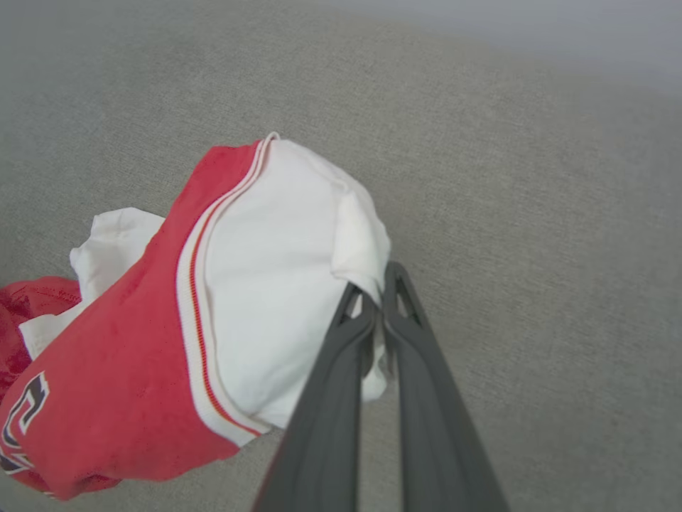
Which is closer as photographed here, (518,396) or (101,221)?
(518,396)

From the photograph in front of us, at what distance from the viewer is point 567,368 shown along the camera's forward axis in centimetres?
19.3

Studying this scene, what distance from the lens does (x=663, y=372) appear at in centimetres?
18.4

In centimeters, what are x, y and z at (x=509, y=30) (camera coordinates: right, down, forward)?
(21.0, -28.2, 40.7)

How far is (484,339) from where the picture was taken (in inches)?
8.06

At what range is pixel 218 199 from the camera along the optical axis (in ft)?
0.519

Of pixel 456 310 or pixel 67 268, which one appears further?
pixel 67 268

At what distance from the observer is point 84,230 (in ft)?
0.918

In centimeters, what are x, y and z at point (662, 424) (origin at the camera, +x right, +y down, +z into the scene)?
(18.3, 9.6, 17.6)

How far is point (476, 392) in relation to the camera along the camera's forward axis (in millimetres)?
196

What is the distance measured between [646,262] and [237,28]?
408 millimetres

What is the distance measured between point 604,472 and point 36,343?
0.340 meters

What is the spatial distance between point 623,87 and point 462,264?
0.751 ft

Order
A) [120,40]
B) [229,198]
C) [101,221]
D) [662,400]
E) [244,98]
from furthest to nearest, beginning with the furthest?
[120,40]
[244,98]
[101,221]
[662,400]
[229,198]

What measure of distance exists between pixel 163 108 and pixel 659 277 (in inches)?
15.87

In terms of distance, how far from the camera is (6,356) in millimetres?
224

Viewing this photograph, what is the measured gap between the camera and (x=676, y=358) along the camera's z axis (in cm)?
18.6

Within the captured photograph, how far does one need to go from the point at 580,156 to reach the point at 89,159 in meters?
0.396

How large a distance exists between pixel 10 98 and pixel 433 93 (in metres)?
0.416

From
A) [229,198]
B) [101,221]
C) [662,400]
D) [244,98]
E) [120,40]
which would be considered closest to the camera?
[229,198]

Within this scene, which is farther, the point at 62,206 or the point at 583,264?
the point at 62,206

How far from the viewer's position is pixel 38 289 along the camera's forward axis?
253 mm

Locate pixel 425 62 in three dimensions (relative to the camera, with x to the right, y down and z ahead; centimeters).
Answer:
(7.5, -17.2, 30.1)
